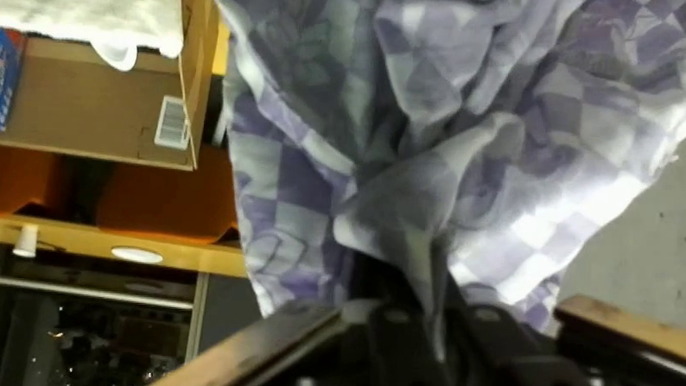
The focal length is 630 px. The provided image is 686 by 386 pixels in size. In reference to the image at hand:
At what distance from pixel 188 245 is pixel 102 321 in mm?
949

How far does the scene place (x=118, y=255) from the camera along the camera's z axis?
268.6cm

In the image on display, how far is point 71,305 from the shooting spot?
299.2 cm

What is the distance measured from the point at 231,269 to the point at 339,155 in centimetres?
263.0

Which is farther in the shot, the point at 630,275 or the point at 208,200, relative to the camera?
the point at 208,200

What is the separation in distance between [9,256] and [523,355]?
3089 mm

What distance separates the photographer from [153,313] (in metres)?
3.073

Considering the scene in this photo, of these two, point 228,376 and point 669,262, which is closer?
point 228,376

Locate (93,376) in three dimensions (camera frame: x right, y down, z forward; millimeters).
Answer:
(-1215, 896, 2972)

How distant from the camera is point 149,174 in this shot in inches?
95.44

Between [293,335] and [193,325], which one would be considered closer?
[293,335]

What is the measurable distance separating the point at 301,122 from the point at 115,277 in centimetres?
299.7

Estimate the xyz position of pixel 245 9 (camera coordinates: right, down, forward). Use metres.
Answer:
(-0.023, -0.043, 0.149)

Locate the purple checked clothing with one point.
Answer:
[577,122]

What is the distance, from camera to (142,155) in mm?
921

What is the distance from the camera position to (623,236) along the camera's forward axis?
55.9cm

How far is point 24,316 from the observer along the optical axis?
9.484 feet

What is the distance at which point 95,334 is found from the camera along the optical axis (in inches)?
118.48
